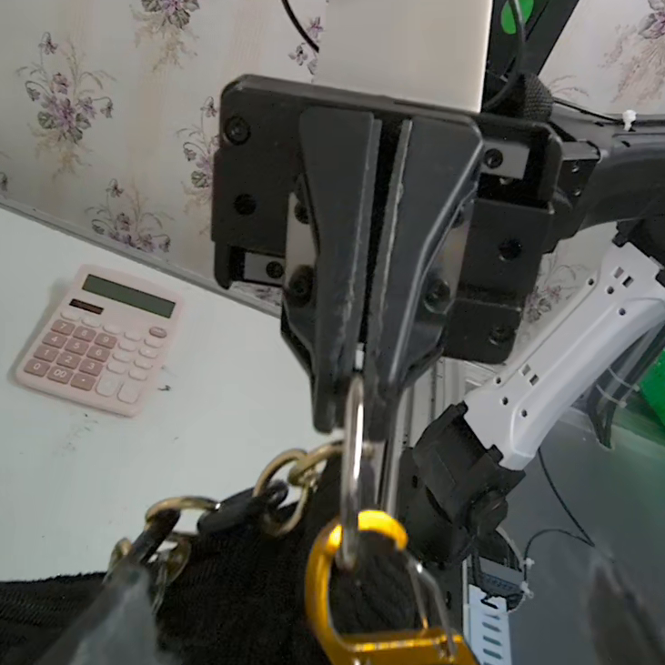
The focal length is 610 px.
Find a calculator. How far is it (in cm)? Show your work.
Position in the image: (96, 349)
Opposite edges: (76, 402), (122, 274)
Size in the image = √((122 - 76)² + (402 - 274)²) = 136 px
Physical size ≈ 14.6 cm
Depth = focal length × physical size / size in the image = 610 × 14.6 / 136 = 65.5 cm
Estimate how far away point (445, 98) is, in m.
0.162
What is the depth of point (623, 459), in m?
0.812
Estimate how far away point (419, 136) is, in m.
0.145
